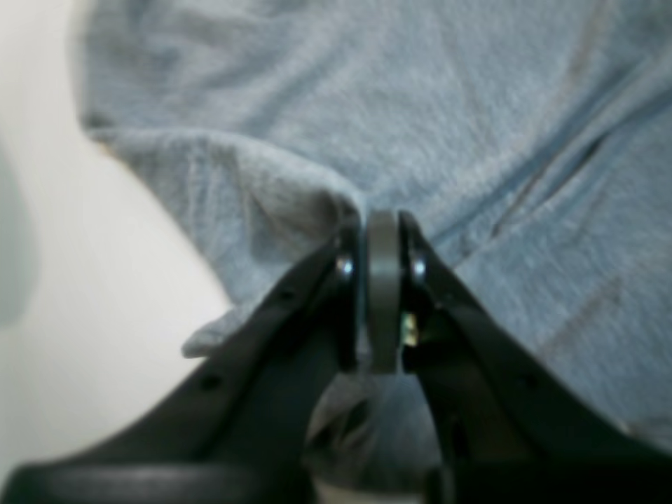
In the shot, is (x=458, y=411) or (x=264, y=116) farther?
(x=264, y=116)

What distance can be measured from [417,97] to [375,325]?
14.7 cm

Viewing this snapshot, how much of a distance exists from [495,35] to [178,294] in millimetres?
236

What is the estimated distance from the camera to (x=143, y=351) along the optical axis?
260 millimetres

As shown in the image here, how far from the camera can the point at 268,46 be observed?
23.6 cm

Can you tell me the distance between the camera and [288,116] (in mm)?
225

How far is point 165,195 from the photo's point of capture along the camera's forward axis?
9.71 inches

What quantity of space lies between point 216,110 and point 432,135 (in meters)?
0.136

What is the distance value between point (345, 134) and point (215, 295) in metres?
0.123

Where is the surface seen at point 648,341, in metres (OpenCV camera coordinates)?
(0.132, 0.038, 0.146)

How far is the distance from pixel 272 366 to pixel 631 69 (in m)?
0.201

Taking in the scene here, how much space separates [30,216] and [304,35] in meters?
0.239

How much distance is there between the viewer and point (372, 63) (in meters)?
0.211

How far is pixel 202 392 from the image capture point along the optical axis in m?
0.062

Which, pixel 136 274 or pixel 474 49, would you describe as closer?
pixel 474 49

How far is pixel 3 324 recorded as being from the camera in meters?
0.310

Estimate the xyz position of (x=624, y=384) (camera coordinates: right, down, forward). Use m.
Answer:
(0.124, 0.057, 0.150)

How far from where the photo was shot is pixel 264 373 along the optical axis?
0.067 metres

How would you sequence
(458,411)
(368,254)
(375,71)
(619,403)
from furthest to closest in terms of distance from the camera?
(375,71)
(619,403)
(368,254)
(458,411)

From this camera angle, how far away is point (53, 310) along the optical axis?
29.3cm

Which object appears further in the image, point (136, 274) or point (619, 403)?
point (136, 274)

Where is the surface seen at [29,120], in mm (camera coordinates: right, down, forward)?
(-225, -97, 303)

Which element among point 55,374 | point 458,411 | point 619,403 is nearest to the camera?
point 458,411
